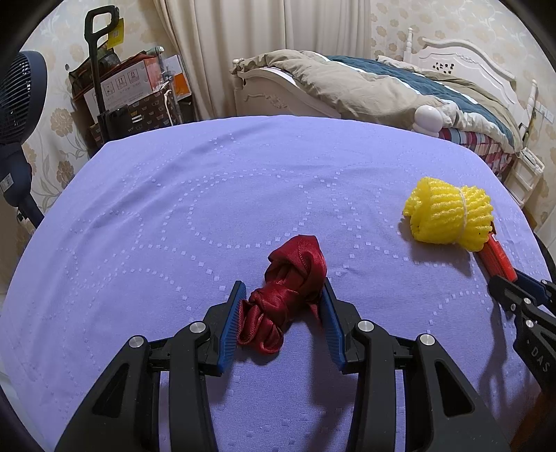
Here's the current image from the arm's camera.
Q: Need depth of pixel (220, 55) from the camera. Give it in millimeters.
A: 1225 millimeters
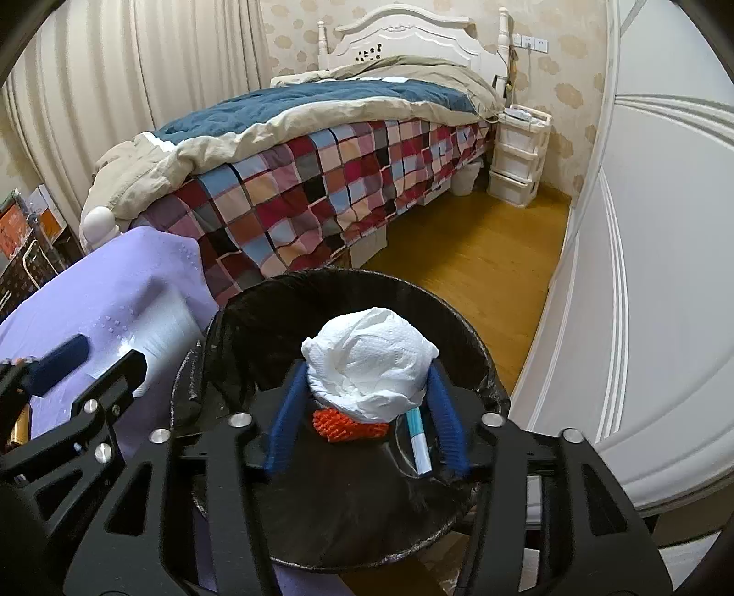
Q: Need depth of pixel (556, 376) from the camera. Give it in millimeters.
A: 385 millimeters
